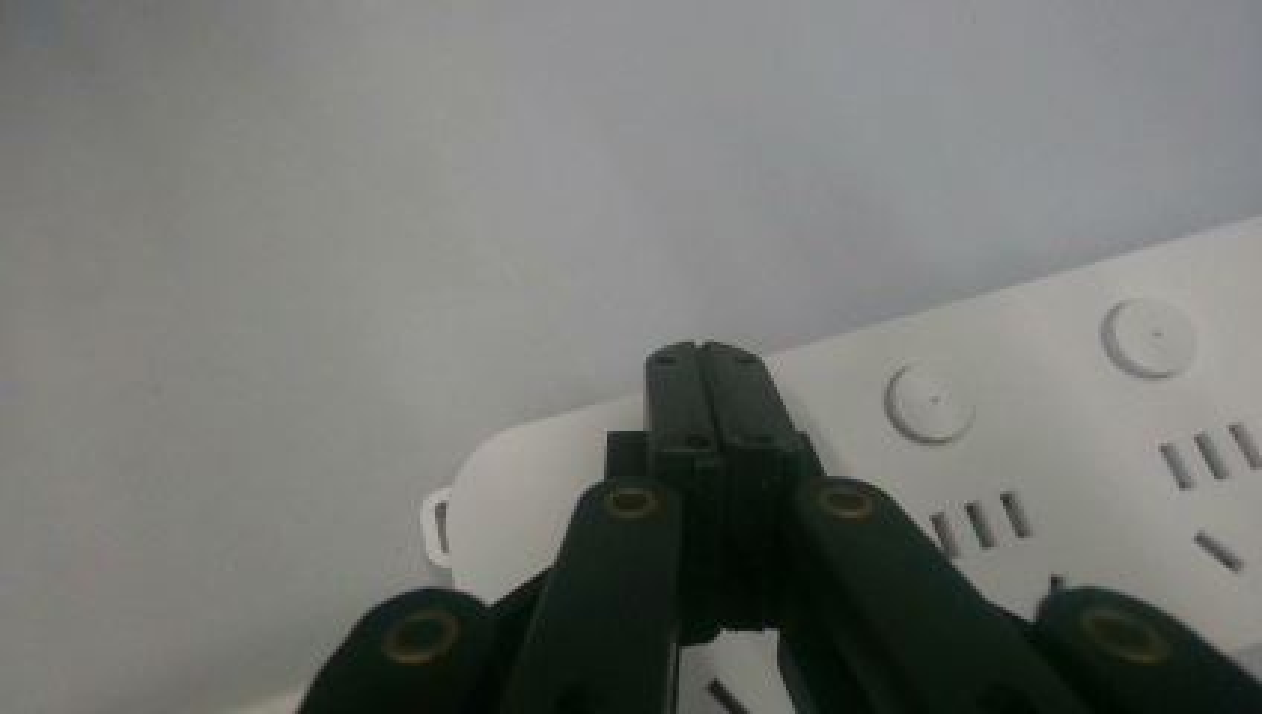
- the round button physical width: 0.5 inches.
